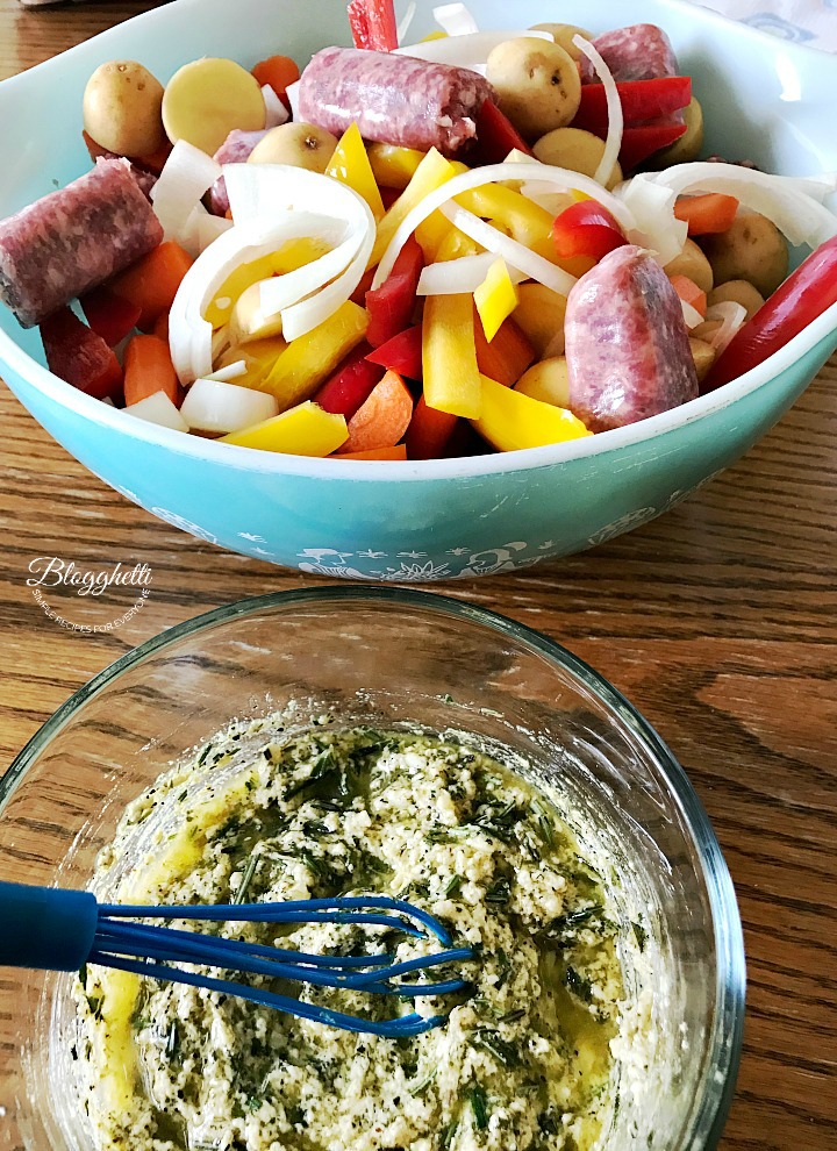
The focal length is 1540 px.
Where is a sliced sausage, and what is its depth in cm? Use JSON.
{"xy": [392, 99], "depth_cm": 49.0}
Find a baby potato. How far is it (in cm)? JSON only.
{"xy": [535, 84], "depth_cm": 51.2}
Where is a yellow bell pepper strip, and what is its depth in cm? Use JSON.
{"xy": [521, 222], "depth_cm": 48.4}
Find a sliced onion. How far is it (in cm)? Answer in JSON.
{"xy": [496, 177], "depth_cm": 48.1}
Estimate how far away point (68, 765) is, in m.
0.424
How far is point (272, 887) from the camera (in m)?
0.424
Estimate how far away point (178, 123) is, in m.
0.534
